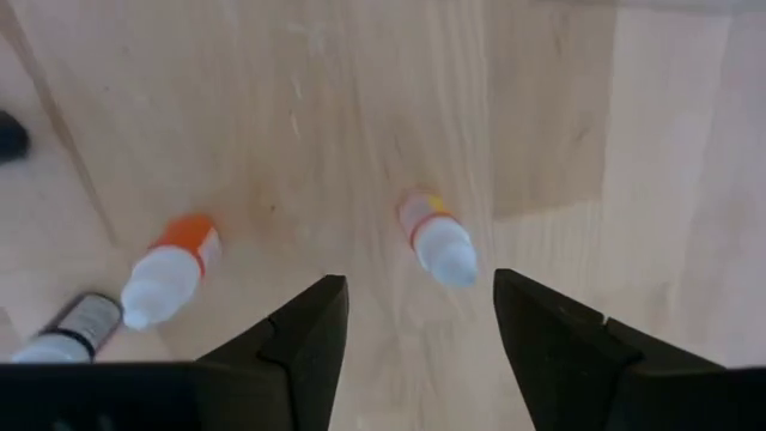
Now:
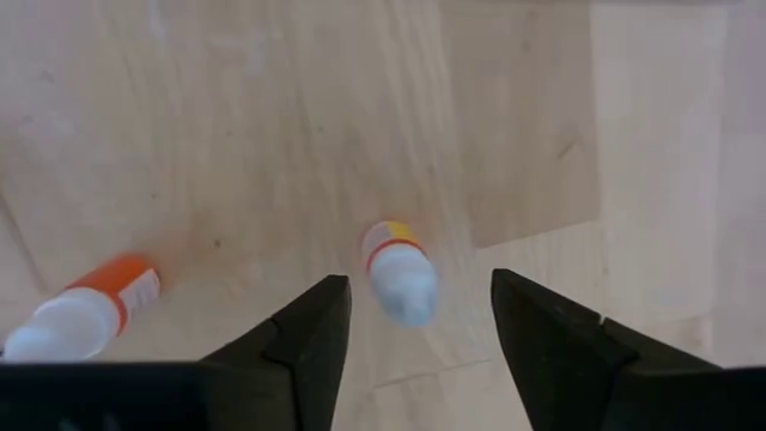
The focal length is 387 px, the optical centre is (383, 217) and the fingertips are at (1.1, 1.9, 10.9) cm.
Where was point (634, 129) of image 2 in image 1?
[639, 122]
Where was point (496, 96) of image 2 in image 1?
[525, 87]
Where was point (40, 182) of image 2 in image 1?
[113, 145]
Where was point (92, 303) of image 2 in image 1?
[181, 259]
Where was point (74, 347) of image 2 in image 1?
[172, 297]
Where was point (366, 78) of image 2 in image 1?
[414, 66]
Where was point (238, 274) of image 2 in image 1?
[291, 235]
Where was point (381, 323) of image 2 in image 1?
[409, 278]
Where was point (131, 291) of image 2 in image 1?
[204, 249]
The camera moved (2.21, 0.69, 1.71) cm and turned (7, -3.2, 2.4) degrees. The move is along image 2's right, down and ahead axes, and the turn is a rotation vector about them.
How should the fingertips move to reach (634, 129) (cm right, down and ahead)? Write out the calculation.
In image 1: (639, 122)
Lens distortion: small
Without the rotation = (639, 122) rotated by (-7, 3.2, -2.4) degrees = (661, 157)
Disparity in y = 157 - 129 = 28 px
Pixels from centre = 157 - 217 = -60 px
Depth = (focal length * move down - pixels from centre * move ahead) / disparity = (387 * 0.69 - (-60) * 1.71) / 28 = (267.03 - (-102.6)) / 28 = 369.63 / 28 = 13.2 cm
Right of the camera = (x - centre x) * depth / focal length = (634 - 383) * 13.2 / 387 = 8.6 cm
Down from the camera = (y - centre y) * depth / focal length = (129 - 217) * 13.2 / 387 = -3.0 cm
Offset = (right, down, depth) - fingertips = (8.6, -3.0, 13.2) - (1.1, 1.9, 10.9) = (7.5, -4.9, 2.3) cm
Would the fingertips close on that exact spot? no
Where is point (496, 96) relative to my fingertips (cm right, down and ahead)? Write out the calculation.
In image 1: (525, 87)
Lens distortion: small
Without the rotation = (525, 87) rotated by (-7, 3.2, -2.4) degrees = (540, 129)
Disparity in x = 540 - 496 = 44 px
Pixels from centre = 540 - 383 = 157 px
Depth = (focal length * move right - pixels from centre * move ahead) / disparity = (387 * 2.21 - 157 * 1.71) / 44 = (855.27 - 268.47) / 44 = 586.8 / 44 = 13.3 cm
Right of the camera = (x - centre x) * depth / focal length = (496 - 383) * 13.3 / 387 = 3.9 cm
Down from the camera = (y - centre y) * depth / focal length = (96 - 217) * 13.3 / 387 = -4.2 cm
Offset = (right, down, depth) - fingertips = (3.9, -4.2, 13.3) - (1.1, 1.9, 10.9) = (2.8, -6.1, 2.4) cm
Would the fingertips close on that exact spot? no
